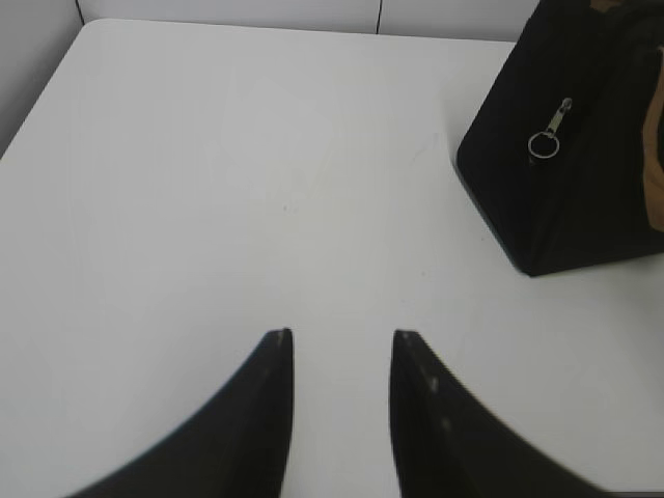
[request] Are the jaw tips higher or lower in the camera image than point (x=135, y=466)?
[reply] higher
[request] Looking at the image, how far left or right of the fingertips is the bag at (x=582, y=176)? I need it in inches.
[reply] right 6.6 inches
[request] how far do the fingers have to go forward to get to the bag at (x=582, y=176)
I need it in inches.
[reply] approx. 9.6 inches
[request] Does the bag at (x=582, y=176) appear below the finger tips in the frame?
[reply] no
